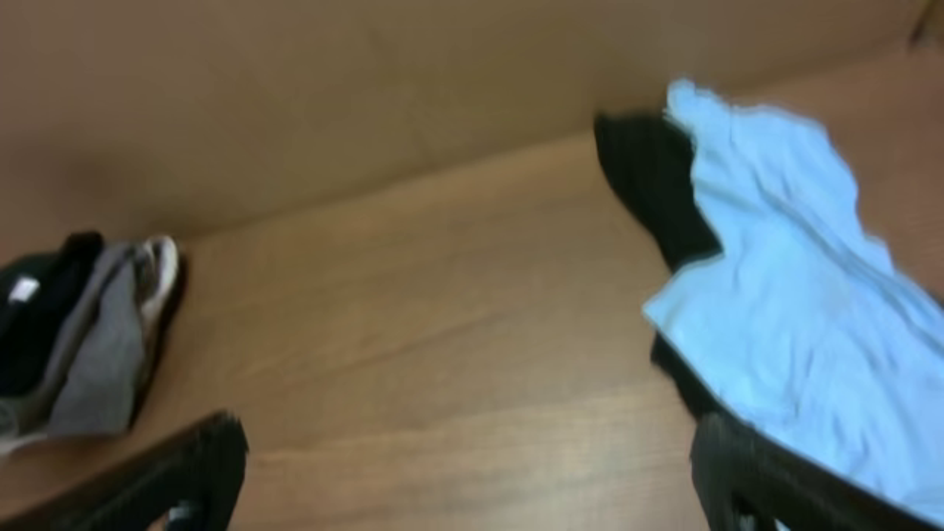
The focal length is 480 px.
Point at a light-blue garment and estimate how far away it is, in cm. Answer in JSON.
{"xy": [804, 329], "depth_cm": 43.6}
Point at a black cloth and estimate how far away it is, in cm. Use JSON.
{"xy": [31, 319], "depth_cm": 57.2}
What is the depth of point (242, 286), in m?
0.70
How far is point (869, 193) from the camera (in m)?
0.52
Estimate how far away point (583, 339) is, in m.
0.52
